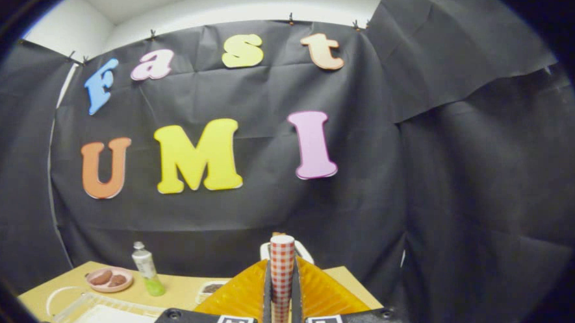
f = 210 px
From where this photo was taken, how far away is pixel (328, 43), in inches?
36.1 in.
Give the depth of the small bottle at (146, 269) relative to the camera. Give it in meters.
Looks like 0.427 m.
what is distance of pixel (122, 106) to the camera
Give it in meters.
Close to 0.717 m.
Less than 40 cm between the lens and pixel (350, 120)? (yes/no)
No.
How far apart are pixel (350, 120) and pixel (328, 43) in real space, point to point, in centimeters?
Roughly 52.5 cm in a straight line.
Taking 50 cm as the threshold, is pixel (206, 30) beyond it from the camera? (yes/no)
Yes.
